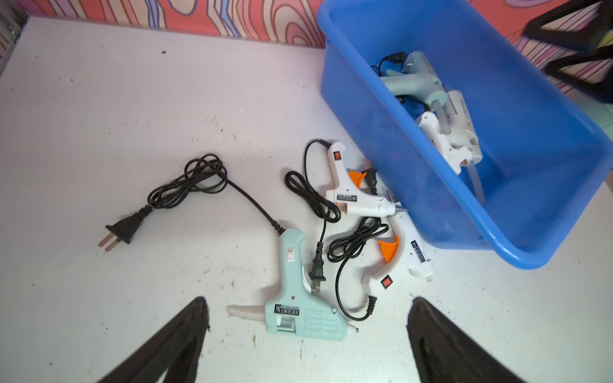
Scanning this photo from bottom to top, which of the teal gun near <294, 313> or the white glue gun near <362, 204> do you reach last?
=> the white glue gun
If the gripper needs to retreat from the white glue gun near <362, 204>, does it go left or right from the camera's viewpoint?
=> left
